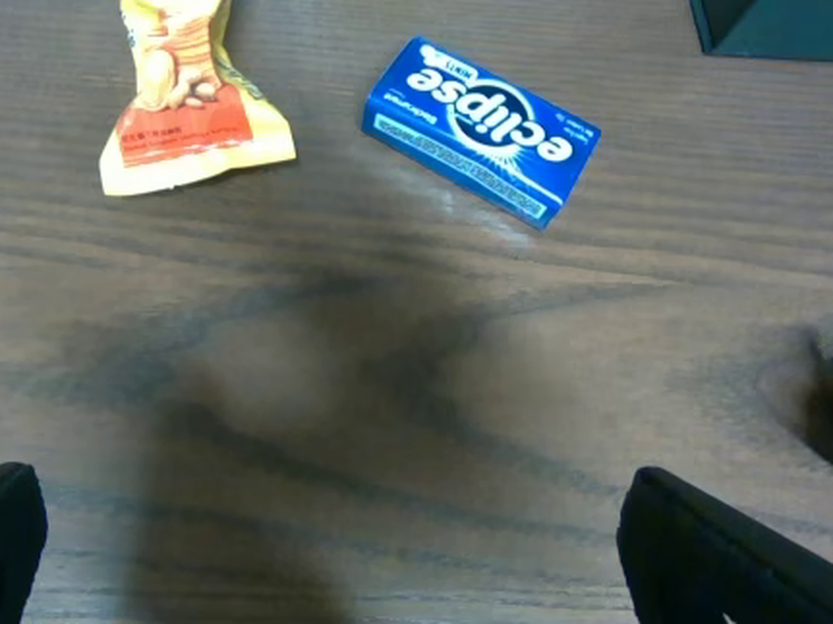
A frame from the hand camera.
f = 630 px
The estimated width of the blue Eclipse gum box at (459, 118) is 38mm.
Seen from the camera, the blue Eclipse gum box at (459, 118) lies at a depth of 216mm.
A ruler laid along the blue Eclipse gum box at (459, 118) would read about 75mm.
As far as I can tell, the yellow-orange snack packet at (200, 124) is 210mm from the camera.
